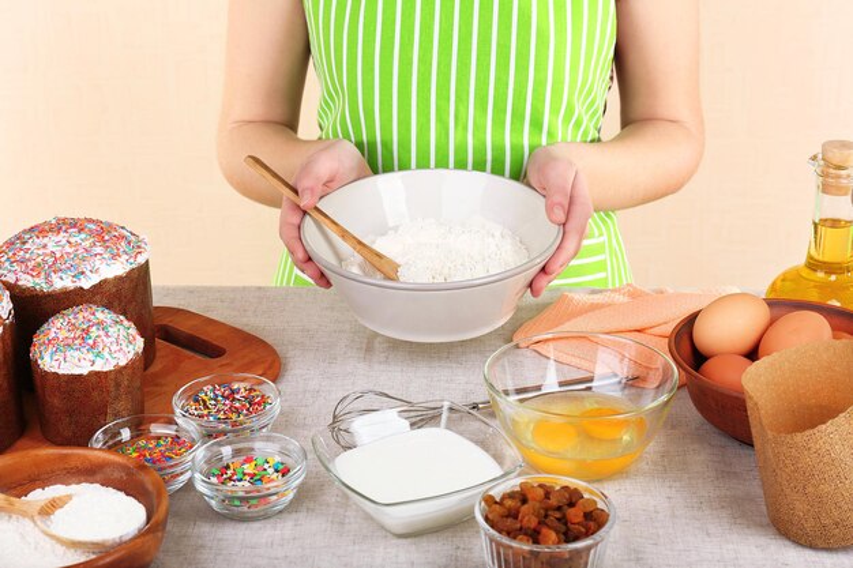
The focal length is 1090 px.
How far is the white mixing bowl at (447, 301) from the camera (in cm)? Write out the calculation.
Edges: (300, 239), (560, 239)
Physical size ≈ 32.4 cm
Apparent size = 560 - 300 = 260 px
Depth = focal length × physical size / apparent size = 1090 × 32.4 / 260 = 135.8 cm
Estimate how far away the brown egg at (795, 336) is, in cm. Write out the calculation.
Edges: (757, 352), (832, 330)
Physical size ≈ 8.0 cm
Apparent size = √((832 - 757)² + (352 - 330)²) = 78 px
Depth = focal length × physical size / apparent size = 1090 × 8.0 / 78 = 111.8 cm
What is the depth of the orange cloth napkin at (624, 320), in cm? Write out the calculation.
Edges: (512, 338), (734, 289)
Physical size ≈ 27.6 cm
Apparent size = √((734 - 512)² + (338 - 289)²) = 227 px
Depth = focal length × physical size / apparent size = 1090 × 27.6 / 227 = 132.5 cm
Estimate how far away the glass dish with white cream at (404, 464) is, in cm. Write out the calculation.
Edges: (355, 392), (470, 518)
Physical size ≈ 16.0 cm
Apparent size = √((470 - 355)² + (518 - 392)²) = 171 px
Depth = focal length × physical size / apparent size = 1090 × 16.0 / 171 = 102.0 cm
